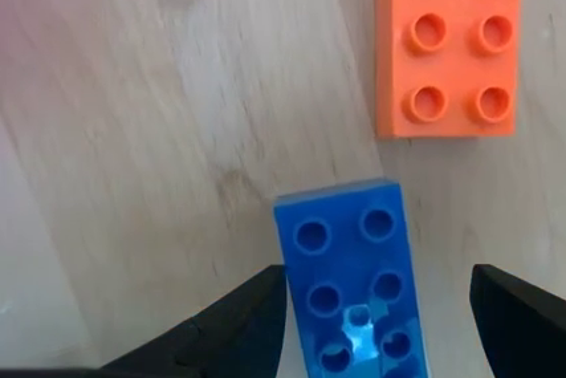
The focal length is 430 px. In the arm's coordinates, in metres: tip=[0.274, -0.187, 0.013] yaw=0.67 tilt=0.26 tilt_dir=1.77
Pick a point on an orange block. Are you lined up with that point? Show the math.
Orange block: at (444, 48)
Spot straight below the gripper: (378, 280)
Offset right in the picture ≈ 0.013 m
Offset up in the picture ≈ 0.056 m
Picture right, in the arm's axes = (cos(yaw), sin(yaw)) = (cos(0.67), sin(0.67)) = (0.784, 0.621)
Picture up, in the arm's axes = (-sin(yaw), cos(yaw)) = (-0.621, 0.784)
Move = offset right · picture right + offset up · picture up = 0.013 · (0.784, 0.621) + 0.056 · (-0.621, 0.784) = (-0.025, 0.052) m
Target = tip + move = (0.274, -0.187) + (-0.025, 0.052) = (0.249, -0.135) m
Length of the move = √((-0.025)² + 0.052²) = 0.058 m
Lined up (within 0.02 m)? 0.058 ≥ 0.02, so no
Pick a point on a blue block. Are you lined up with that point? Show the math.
Blue block: at (349, 304)
Spot straight below the gripper: (378, 280)
Offset right in the picture ≈ -0.008 m
Offset up in the picture ≈ -0.004 m
Picture right, in the arm's axes = (cos(yaw), sin(yaw)) = (cos(0.67), sin(0.67)) = (0.784, 0.621)
Picture up, in the arm's axes = (-sin(yaw), cos(yaw)) = (-0.621, 0.784)
Move = offset right · picture right + offset up · picture up = -0.008 · (0.784, 0.621) + (-0.004) · (-0.621, 0.784) = (-0.004, -0.008) m
Target = tip + move = (0.274, -0.187) + (-0.004, -0.008) = (0.270, -0.195) m
Length of the move = √((-0.004)² + (-0.008)²) = 0.009 m
Lined up (within 0.02 m)? 0.009 < 0.02, so yes
